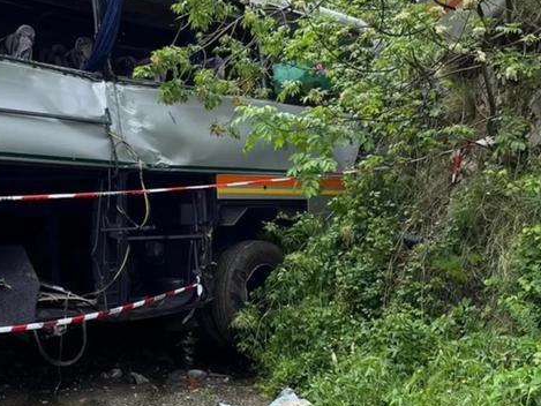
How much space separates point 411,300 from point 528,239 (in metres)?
1.13

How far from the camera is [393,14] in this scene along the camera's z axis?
232 inches

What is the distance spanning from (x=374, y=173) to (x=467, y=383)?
2.69 meters

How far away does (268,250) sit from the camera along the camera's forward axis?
22.2 feet

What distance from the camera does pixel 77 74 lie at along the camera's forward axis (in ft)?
17.1

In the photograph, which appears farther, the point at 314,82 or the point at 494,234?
the point at 314,82

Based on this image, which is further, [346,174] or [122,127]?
[346,174]

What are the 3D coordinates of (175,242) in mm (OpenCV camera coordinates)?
(-801, 337, 6126)

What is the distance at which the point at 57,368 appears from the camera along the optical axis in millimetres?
6222

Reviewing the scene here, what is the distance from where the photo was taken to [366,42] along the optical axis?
6.04 m

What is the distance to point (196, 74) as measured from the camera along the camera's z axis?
225 inches

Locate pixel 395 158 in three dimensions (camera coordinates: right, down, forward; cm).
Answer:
(107, -38, 637)

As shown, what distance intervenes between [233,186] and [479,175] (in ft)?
6.56

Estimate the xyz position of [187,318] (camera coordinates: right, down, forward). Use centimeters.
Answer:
(-72, 100, 627)

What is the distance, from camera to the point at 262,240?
6923 millimetres

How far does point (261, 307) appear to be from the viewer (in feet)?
21.1

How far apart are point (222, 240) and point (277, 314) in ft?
3.39

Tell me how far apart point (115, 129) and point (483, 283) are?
2.82 metres

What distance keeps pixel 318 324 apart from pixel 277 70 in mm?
2524

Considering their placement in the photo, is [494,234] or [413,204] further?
[413,204]

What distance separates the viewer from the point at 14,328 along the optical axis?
15.4 feet
